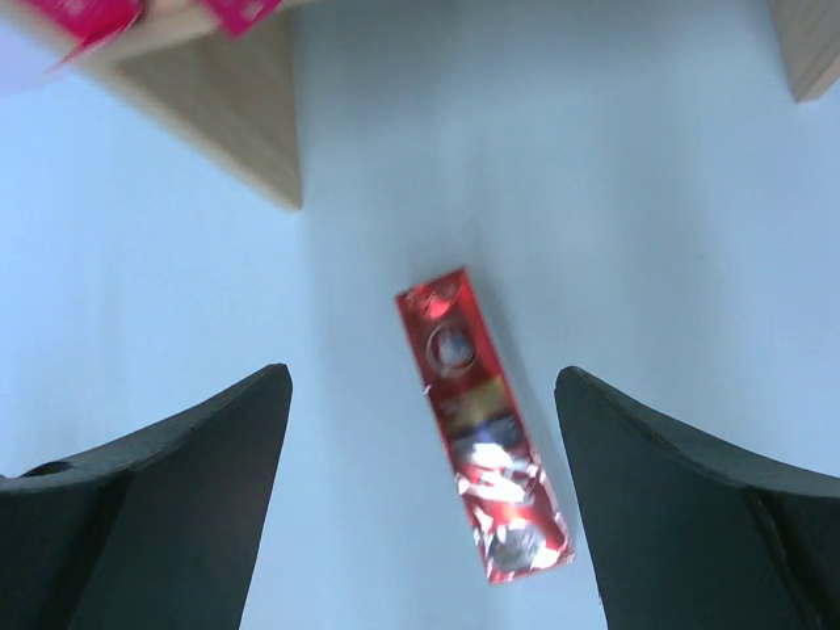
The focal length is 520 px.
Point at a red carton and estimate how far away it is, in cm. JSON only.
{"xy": [520, 532], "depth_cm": 31.5}
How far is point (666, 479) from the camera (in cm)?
8.2
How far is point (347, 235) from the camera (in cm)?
41.9
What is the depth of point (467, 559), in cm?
35.7
